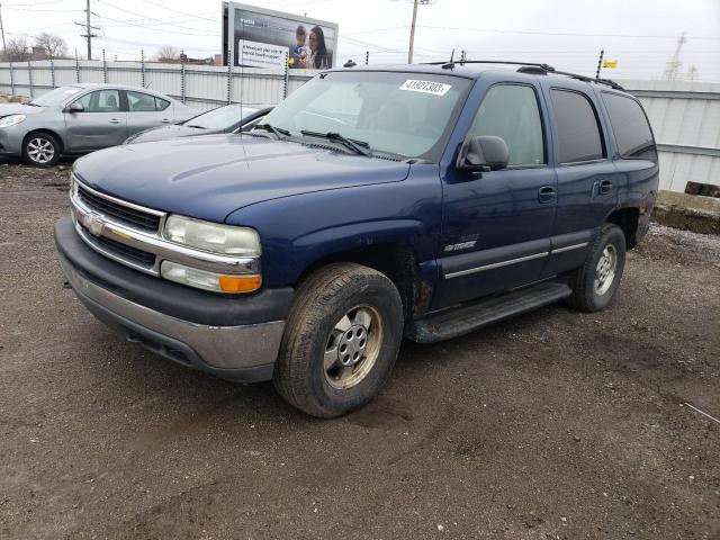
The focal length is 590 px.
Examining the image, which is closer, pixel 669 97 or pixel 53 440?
pixel 53 440

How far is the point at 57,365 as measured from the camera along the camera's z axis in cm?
346

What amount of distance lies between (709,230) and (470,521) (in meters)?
8.12

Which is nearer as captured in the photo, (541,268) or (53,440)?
(53,440)

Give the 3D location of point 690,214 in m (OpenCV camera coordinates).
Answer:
(5.04, -0.85, 8.93)

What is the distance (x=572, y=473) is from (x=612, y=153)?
2995 mm

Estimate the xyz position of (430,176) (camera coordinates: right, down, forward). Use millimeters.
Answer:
(391, -522, 3254)

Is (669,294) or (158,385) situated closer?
(158,385)

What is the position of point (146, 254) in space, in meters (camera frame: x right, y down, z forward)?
(-0.99, -0.07, 2.71)

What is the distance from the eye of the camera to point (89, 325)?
404cm

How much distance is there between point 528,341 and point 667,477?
5.56 feet

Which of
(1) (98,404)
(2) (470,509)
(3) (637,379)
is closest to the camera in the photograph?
(2) (470,509)

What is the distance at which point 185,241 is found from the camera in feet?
8.45

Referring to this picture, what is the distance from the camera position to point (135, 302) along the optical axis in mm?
2676

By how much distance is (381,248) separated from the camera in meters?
3.19

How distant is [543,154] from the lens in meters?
4.12

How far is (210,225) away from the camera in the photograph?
8.25 feet

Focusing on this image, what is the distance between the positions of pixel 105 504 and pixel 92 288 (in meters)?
1.05

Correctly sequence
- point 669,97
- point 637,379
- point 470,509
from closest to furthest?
1. point 470,509
2. point 637,379
3. point 669,97

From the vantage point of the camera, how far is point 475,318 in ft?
12.5

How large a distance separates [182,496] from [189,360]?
577 millimetres

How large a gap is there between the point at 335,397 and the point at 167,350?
35.1 inches

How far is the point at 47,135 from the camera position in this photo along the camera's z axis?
10492 mm
